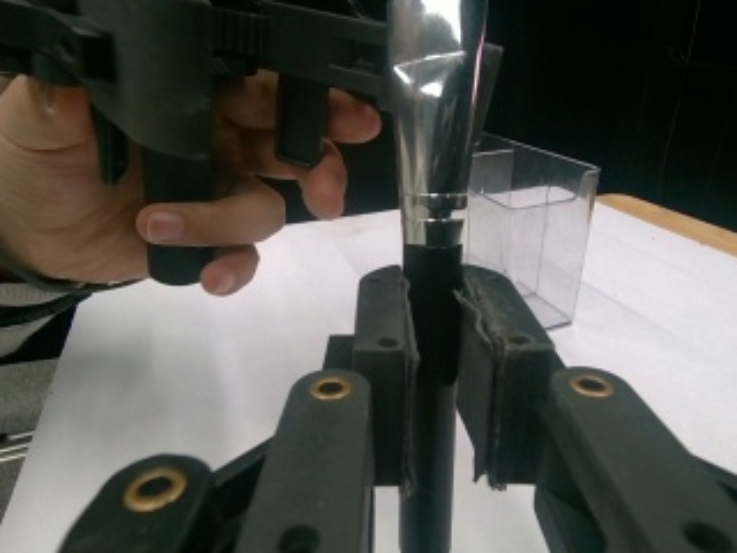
closest to cam between the handle at [431, 346] and pixel [643, 277]?
Answer:
handle at [431, 346]
closest to cam between pixel [305, 236] and pixel [307, 139]?
Answer:
pixel [307, 139]
closest to cam between pixel [533, 109] and pixel [187, 521]?
Answer:
pixel [187, 521]
